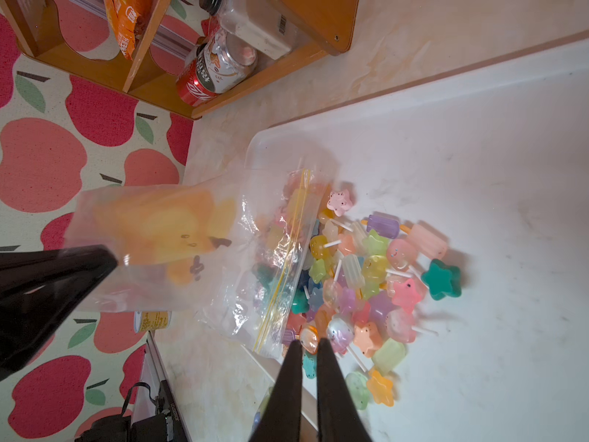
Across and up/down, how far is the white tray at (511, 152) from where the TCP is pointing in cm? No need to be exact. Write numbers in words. Twelve centimetres right, five centimetres up
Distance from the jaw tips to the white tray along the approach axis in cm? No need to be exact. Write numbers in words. Eight centimetres
